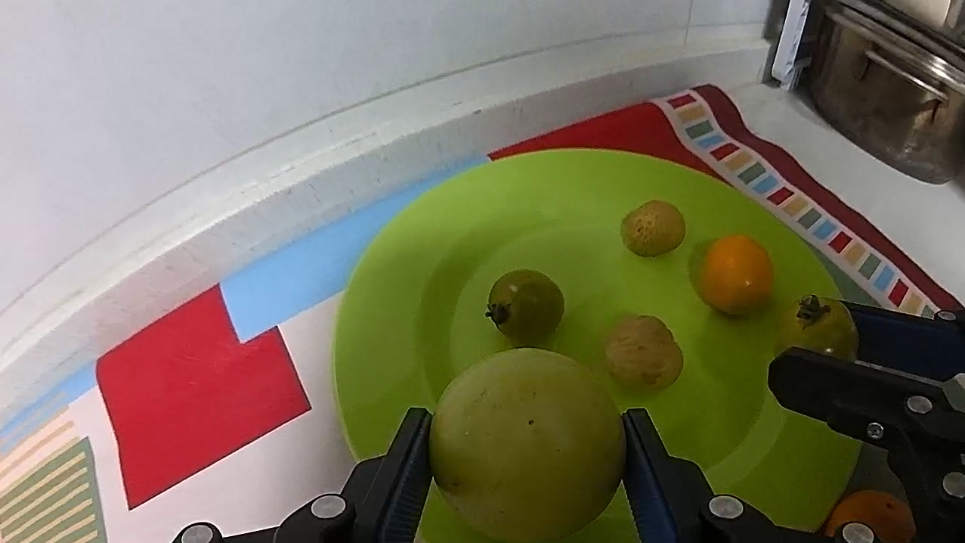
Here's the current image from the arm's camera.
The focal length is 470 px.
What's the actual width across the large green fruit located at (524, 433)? 1.7 inches
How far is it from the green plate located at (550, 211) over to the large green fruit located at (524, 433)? 6.0 inches
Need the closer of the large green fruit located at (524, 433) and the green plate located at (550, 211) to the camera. the large green fruit
